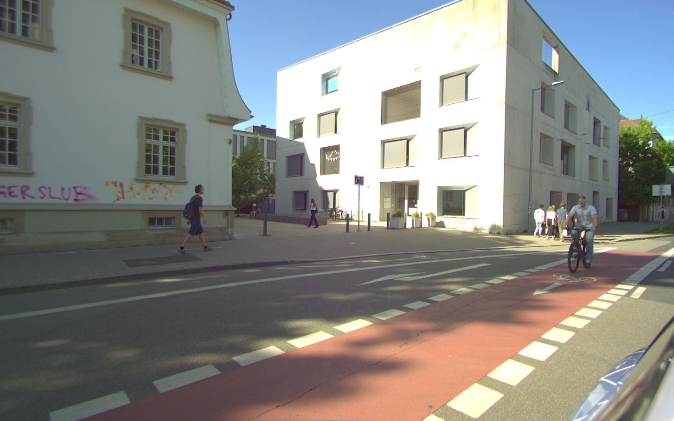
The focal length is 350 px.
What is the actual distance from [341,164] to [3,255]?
76.2ft

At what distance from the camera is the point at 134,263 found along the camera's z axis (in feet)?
26.4

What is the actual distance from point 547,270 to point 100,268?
33.5 feet

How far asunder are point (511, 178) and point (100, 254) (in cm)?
1958

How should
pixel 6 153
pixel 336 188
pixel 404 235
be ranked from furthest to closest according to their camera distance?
1. pixel 336 188
2. pixel 404 235
3. pixel 6 153

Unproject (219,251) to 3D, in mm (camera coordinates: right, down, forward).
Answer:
(-3231, 1250, 9989)

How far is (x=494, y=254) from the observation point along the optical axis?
11386mm

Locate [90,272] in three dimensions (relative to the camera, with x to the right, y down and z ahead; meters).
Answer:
(-4.99, 1.30, 7.17)

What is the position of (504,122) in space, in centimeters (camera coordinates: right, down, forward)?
(956, -447, 1934)

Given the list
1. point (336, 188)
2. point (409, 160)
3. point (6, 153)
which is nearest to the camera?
point (6, 153)

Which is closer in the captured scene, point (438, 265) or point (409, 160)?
point (438, 265)

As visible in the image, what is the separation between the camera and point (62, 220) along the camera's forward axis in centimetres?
946

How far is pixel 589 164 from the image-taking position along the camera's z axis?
30.0 meters

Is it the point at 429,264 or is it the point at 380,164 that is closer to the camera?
the point at 429,264

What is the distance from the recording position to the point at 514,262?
944cm

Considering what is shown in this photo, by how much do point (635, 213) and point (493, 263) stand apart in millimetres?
45504

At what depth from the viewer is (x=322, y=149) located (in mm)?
31756

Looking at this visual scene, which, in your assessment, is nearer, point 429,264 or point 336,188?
point 429,264

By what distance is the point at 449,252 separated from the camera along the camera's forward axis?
1194cm

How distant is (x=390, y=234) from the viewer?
53.8ft

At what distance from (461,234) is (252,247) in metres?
11.4

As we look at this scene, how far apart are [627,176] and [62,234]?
52.2m

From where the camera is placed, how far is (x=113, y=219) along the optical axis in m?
10.2
